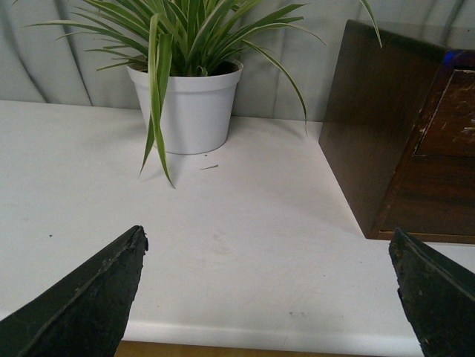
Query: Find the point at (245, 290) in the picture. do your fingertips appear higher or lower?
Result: higher
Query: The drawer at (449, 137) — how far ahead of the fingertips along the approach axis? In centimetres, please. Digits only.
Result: 18
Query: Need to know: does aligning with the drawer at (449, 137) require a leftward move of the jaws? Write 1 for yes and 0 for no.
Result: 0
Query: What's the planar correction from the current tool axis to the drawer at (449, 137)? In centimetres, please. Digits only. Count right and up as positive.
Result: 19, -3
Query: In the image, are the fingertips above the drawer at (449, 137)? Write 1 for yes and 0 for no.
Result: 0
